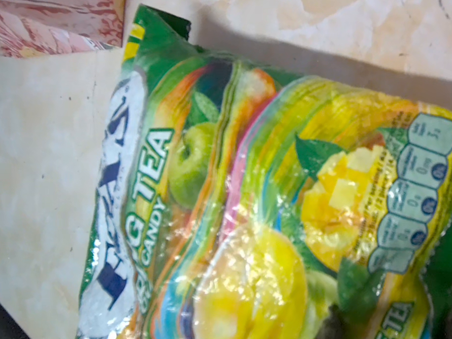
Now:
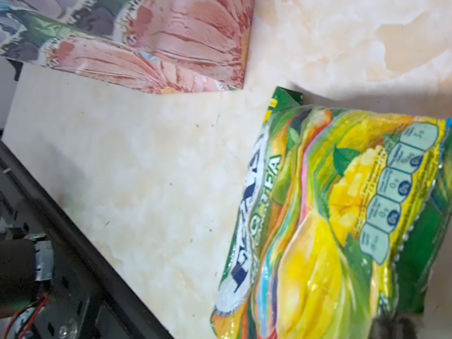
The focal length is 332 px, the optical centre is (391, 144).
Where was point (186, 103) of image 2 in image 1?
[55, 68]
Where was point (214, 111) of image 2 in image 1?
[89, 78]
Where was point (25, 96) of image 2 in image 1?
out of view
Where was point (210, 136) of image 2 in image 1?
[86, 112]
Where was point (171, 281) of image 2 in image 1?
[51, 299]
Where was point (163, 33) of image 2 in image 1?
out of view
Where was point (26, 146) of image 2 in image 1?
out of view
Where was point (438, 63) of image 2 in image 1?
out of view
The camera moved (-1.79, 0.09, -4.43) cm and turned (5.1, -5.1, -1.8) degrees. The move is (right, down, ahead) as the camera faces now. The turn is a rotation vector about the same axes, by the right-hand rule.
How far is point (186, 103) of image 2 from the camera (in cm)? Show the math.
Match in image 1: (55, 68)
Lens distortion: small, but non-square pixels can throw off triangulation
Depth by eye ≈ 25.6 cm
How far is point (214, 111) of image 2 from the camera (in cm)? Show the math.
Match in image 1: (89, 78)
Lens distortion: small, but non-square pixels can throw off triangulation
Depth by eye ≈ 23.9 cm
